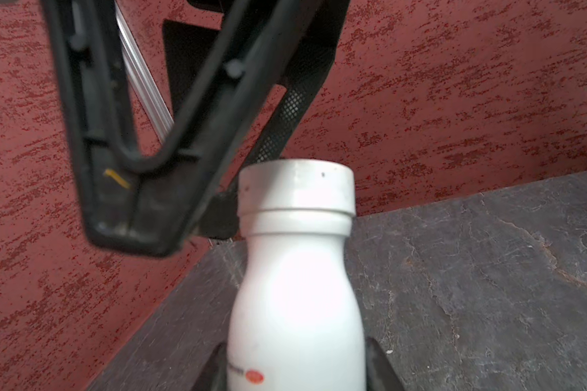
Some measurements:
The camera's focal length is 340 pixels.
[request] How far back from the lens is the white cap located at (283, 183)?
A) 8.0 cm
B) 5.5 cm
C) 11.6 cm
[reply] A) 8.0 cm
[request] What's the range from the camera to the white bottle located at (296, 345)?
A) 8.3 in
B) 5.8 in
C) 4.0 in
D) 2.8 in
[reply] D) 2.8 in
